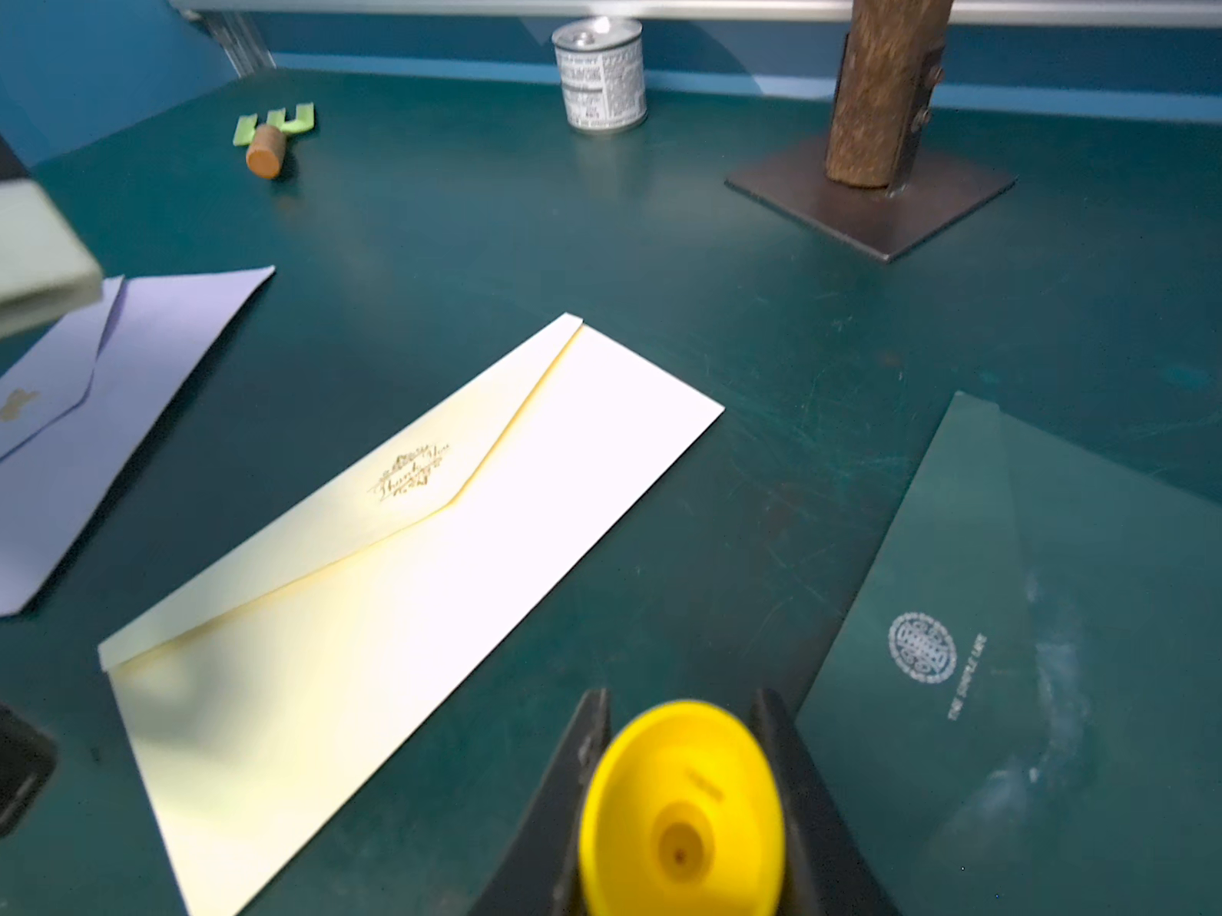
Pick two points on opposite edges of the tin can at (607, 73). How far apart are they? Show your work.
Physical size ≈ 7.3 cm
Edges: (561, 81), (642, 68)
Size in the image = sqrt((642 - 561)^2 + (81 - 68)^2) = 82 px
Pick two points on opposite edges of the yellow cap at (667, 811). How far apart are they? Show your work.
Physical size ≈ 2.6 cm
Edges: (583, 811), (781, 811)
Size in the image = 781 - 583 = 198 px
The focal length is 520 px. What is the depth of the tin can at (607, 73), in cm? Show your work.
Depth = focal length * physical size / size in the image = 520 * 7.3 / 82 = 46.3 cm
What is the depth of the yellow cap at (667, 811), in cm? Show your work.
Depth = focal length * physical size / size in the image = 520 * 2.6 / 198 = 6.8 cm
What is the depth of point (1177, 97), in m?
0.413
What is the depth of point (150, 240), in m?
0.382
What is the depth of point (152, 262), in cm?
36.1
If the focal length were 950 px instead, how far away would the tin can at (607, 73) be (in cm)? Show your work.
Depth = focal length * physical size / size in the image = 950 * 7.3 / 82 = 84.6 cm
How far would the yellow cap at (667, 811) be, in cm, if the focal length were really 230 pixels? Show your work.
Depth = focal length * physical size / size in the image = 230 * 2.6 / 198 = 3.0 cm
